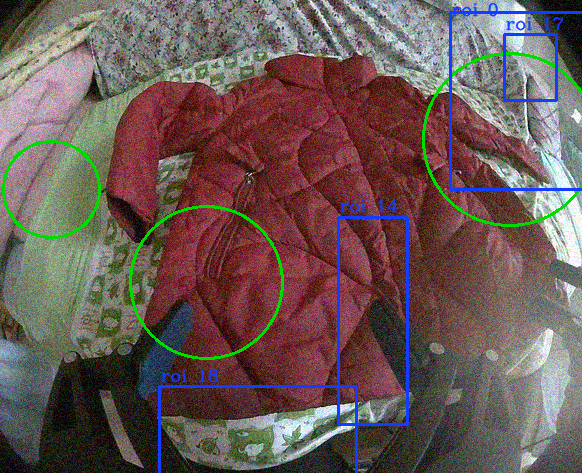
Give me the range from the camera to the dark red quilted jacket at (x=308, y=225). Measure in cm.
20.8cm.
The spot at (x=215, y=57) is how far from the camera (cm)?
42.5cm.
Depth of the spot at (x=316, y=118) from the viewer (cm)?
29.3cm.
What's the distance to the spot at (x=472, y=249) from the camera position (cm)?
16.9cm.
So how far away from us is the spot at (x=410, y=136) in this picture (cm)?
27.1cm.
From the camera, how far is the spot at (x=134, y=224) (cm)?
20.9cm.
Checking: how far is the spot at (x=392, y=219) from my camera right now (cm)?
21.3cm.
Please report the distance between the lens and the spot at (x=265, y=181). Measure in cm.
23.7cm.
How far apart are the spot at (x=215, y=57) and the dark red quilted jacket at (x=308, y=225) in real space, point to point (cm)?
54.8cm.
